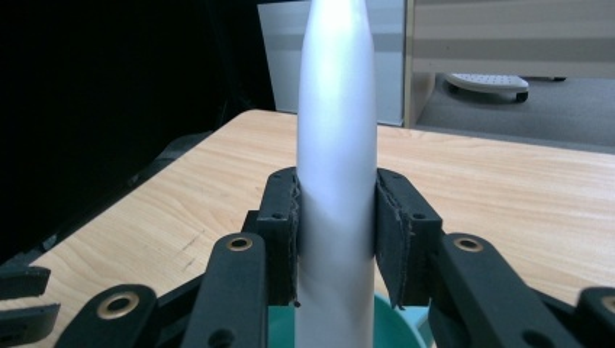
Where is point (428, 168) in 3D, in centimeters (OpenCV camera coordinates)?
(14.0, -0.5, 36.4)

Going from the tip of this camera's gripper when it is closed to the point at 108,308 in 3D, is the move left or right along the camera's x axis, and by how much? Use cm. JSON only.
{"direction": "left", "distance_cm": 4.4}

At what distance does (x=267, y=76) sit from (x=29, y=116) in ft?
2.73

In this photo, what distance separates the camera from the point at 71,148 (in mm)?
931

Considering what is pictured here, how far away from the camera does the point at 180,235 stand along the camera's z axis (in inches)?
13.01

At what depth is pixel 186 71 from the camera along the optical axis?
123.8 centimetres

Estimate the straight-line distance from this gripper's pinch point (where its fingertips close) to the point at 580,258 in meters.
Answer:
0.25

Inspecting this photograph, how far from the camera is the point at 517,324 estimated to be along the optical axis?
48 millimetres

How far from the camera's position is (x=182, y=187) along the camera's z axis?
40.1 centimetres

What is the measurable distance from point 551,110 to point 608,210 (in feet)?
5.29

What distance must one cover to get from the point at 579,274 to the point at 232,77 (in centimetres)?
133.8

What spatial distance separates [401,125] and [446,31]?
1.458 feet

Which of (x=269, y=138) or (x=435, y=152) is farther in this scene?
(x=269, y=138)

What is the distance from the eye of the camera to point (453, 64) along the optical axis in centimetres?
125.8

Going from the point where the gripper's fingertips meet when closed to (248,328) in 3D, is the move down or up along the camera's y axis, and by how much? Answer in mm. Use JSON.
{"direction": "down", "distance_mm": 17}

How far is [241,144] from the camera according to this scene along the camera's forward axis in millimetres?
474

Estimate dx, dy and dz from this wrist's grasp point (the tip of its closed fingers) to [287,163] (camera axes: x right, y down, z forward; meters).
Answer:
(-0.034, -0.020, 0.302)

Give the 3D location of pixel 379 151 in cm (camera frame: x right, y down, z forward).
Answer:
(9.4, -2.9, 40.8)

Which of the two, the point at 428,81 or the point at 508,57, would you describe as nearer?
the point at 508,57

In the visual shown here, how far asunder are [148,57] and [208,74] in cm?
28.8

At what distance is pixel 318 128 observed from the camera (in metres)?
0.09

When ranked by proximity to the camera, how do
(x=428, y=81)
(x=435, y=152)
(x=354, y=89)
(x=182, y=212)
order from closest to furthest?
(x=354, y=89) < (x=182, y=212) < (x=435, y=152) < (x=428, y=81)

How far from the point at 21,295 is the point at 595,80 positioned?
2424mm

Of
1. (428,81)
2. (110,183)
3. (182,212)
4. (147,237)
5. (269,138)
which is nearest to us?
(147,237)

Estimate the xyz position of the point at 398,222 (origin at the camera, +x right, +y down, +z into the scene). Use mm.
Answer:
(22, 12, 77)

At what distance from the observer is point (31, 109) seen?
0.82m

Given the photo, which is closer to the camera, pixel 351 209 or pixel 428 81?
pixel 351 209
